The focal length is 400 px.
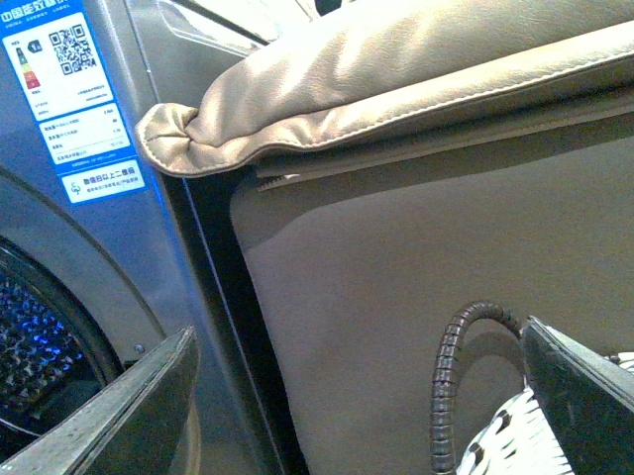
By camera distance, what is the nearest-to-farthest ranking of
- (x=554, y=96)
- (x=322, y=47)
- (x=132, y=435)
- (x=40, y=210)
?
(x=132, y=435) → (x=554, y=96) → (x=322, y=47) → (x=40, y=210)

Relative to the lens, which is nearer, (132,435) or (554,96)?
(132,435)

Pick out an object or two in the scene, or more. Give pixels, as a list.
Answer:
- black ribbed cable (451, 381)

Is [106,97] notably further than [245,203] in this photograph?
No

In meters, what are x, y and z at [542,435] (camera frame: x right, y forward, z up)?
(0.154, 0.267, -0.133)

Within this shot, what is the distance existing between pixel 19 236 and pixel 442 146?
32.7 cm

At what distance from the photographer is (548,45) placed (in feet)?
0.702

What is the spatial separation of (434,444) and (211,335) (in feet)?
0.617

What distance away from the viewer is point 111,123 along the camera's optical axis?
0.851 feet

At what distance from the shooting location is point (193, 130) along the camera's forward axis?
25.8 cm

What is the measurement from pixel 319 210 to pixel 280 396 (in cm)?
20.0

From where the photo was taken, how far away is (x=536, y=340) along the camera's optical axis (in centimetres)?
9.1

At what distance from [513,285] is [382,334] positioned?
10.2 centimetres

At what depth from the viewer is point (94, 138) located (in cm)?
26.4

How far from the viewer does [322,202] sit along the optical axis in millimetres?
283

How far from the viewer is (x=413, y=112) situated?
0.224 m

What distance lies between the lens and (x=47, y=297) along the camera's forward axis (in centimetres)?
33.2

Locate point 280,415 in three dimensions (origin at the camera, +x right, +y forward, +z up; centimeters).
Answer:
(-3.5, 38.0, -16.7)
